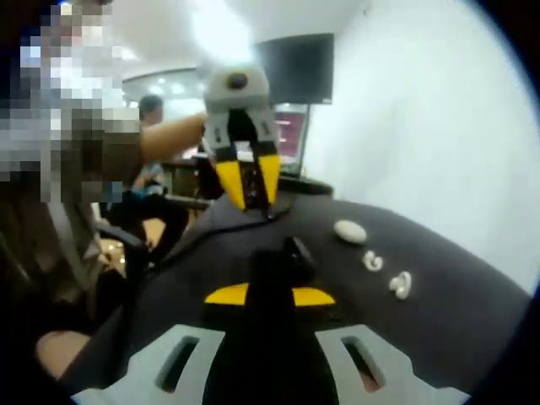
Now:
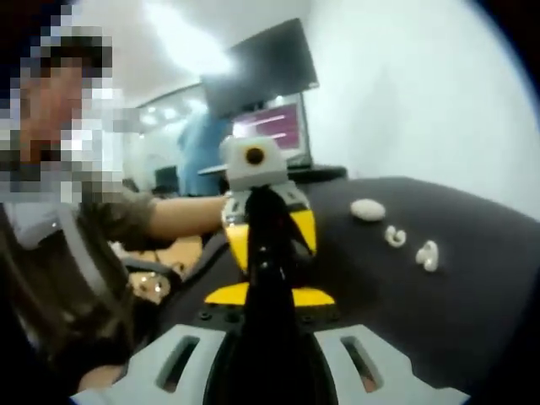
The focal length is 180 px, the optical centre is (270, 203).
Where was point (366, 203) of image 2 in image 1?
[350, 225]
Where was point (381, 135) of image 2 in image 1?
[377, 165]
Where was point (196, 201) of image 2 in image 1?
moved
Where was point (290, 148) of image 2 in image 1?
[286, 155]
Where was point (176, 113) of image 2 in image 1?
[184, 90]
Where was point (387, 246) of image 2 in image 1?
[364, 269]
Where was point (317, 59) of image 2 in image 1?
[336, 77]
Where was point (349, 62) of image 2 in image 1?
[366, 89]
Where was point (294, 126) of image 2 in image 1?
[296, 135]
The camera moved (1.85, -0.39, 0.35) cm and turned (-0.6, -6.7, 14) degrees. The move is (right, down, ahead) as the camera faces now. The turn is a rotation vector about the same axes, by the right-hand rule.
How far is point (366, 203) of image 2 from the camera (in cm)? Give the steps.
In image 1: (350, 225)
Lens distortion: too large to triangulate
Depth by eye ≈ 25.8 cm
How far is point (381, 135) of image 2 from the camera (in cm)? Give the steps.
In image 1: (377, 165)
Lens distortion: too large to triangulate
Depth by eye ≈ 76.4 cm
